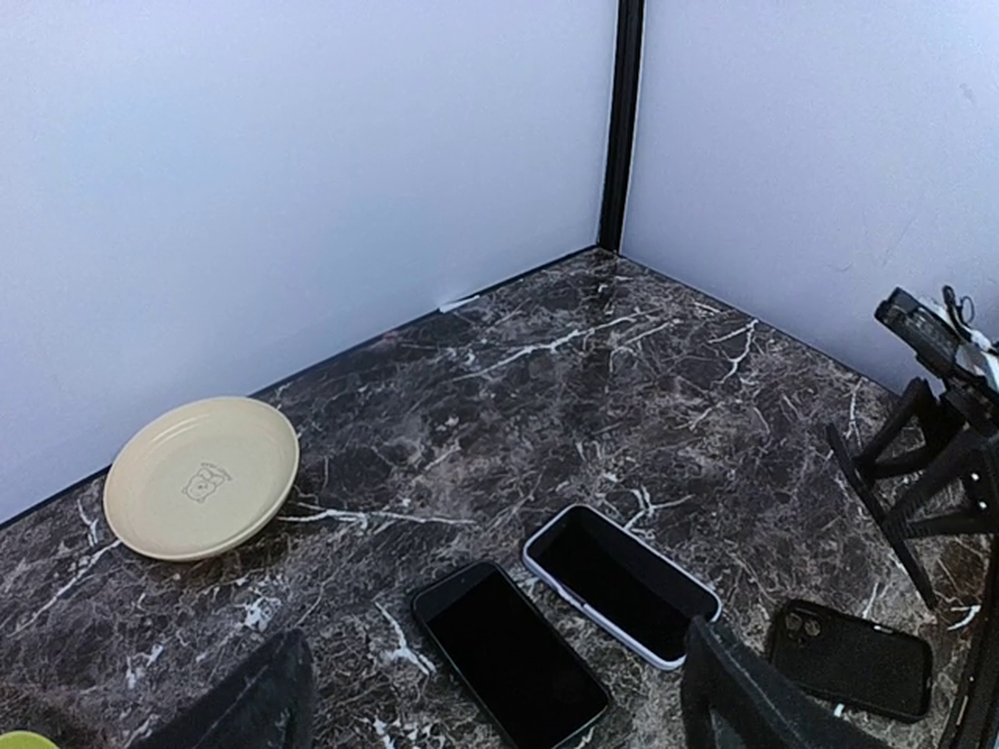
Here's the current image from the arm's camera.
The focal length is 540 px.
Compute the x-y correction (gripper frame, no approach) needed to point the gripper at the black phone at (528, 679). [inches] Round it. Right by 1 in, down by 9 in.
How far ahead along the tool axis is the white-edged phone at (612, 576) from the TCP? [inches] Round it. 9 in.
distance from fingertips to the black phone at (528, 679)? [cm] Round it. 27 cm.
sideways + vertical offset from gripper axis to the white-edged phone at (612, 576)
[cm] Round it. Right by 9 cm, down by 20 cm.
